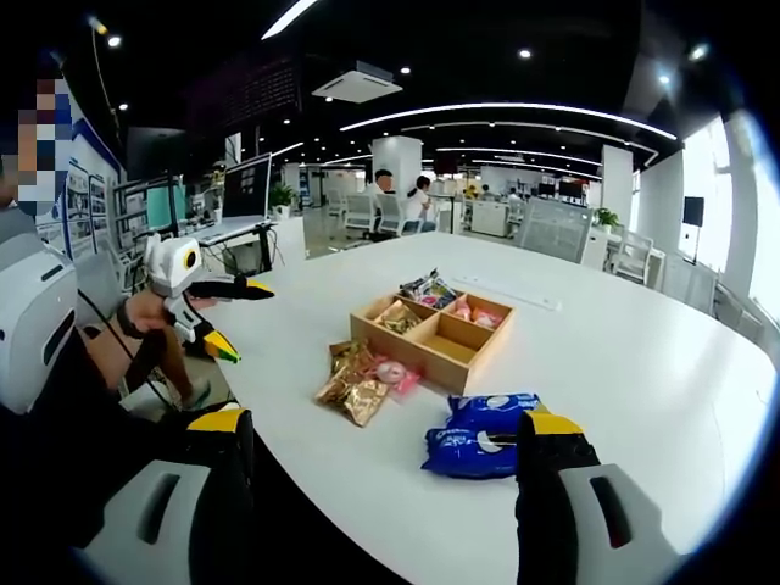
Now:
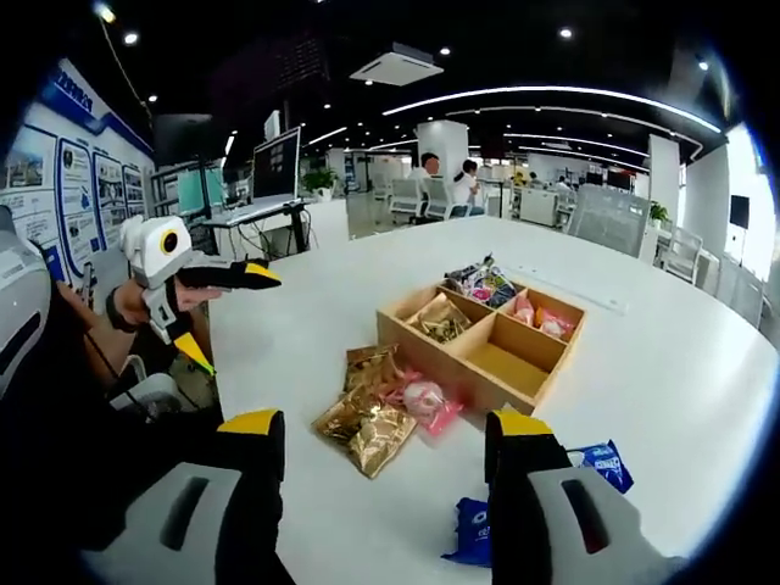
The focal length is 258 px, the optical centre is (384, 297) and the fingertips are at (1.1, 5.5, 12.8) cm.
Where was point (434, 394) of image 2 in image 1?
[398, 368]
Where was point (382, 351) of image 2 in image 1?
[357, 344]
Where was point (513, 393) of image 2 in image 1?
[453, 361]
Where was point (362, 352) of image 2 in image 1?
[341, 346]
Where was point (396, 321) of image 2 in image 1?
[366, 321]
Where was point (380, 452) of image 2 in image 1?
[366, 409]
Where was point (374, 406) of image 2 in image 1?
[357, 380]
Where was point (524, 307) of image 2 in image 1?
[462, 308]
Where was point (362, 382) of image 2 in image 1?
[346, 365]
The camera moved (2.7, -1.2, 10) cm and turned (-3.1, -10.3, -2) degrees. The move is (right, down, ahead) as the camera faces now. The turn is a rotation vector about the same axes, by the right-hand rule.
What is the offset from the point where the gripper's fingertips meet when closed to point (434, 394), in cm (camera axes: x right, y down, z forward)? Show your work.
Match in image 1: (398, 368)
Lens distortion: too large to triangulate
Depth by eye ≈ 21.5 cm
Right of the camera ≈ 4.4 cm
Down from the camera ≈ 8.6 cm
Offset = (right, down, depth) − fingertips = (4.4, 8.6, 21.5) − (1.1, 5.5, 12.8) = (3.3, 3.1, 8.7) cm
Between the fingers? no
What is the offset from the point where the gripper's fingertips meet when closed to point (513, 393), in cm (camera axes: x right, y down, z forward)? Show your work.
Match in image 1: (453, 361)
Lens distortion: too large to triangulate
Depth by eye ≈ 17.4 cm
Right of the camera ≈ 10.1 cm
Down from the camera ≈ 7.5 cm
Offset = (right, down, depth) − fingertips = (10.1, 7.5, 17.4) − (1.1, 5.5, 12.8) = (9.0, 2.0, 4.6) cm
Between the fingers? no
